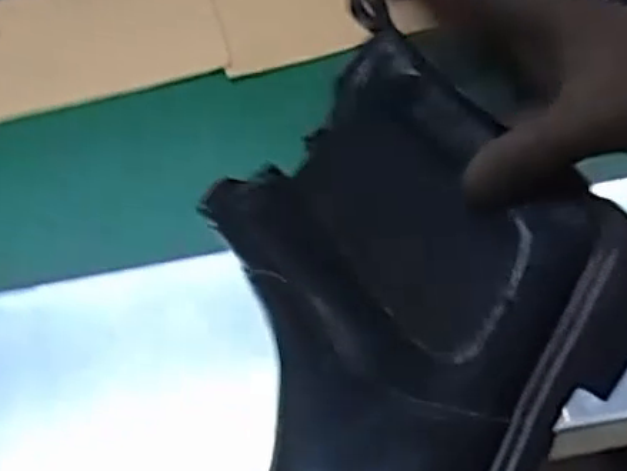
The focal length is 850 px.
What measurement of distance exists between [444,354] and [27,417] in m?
0.49

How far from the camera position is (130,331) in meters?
0.77

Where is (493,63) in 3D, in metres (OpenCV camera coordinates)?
(0.087, -0.085, 0.426)

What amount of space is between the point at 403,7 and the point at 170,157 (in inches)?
25.16

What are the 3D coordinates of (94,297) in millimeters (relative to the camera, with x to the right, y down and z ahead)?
(-204, 58, 777)

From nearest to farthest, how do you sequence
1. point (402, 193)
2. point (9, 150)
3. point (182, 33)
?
point (402, 193)
point (9, 150)
point (182, 33)

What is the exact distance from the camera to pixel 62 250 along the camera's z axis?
0.97 m

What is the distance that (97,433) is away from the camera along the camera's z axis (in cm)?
70.9

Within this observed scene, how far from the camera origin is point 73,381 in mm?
742

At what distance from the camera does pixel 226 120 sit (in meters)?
0.99

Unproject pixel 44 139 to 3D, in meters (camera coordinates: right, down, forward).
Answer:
(-0.307, -0.110, 0.941)

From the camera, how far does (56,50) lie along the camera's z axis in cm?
116.9

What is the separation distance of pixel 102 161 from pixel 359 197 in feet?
2.24

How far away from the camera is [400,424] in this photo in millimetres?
341

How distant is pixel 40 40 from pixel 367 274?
94.5 cm

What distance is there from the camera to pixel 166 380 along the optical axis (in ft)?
2.43

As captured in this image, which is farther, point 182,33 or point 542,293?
point 182,33

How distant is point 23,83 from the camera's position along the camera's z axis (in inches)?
46.54

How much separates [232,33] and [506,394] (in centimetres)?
97.1

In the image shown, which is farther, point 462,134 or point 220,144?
point 220,144

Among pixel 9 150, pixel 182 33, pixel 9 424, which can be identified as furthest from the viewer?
pixel 182 33

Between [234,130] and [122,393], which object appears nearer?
[122,393]

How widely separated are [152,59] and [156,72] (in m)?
0.03
